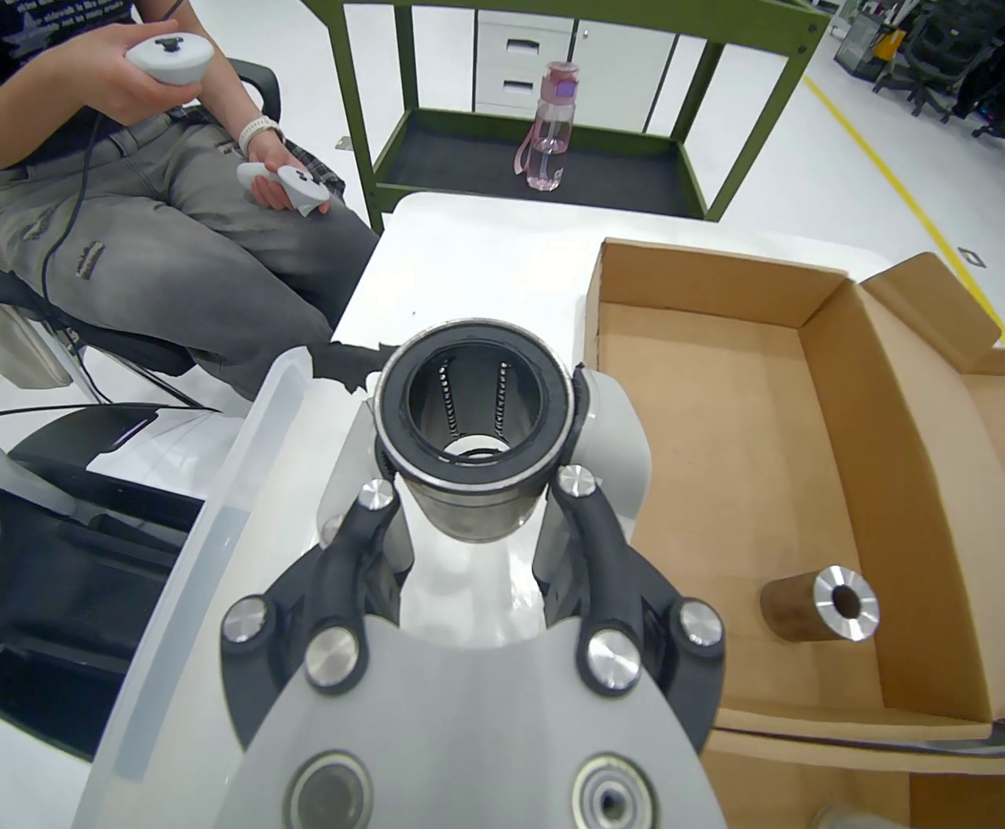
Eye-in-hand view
The longest measurement of the small steel bushing is around 2.4 inches.
Comparing how far the small steel bushing and the black-rimmed hollow steel bearing sleeve are from the camera, the nearer is the black-rimmed hollow steel bearing sleeve.
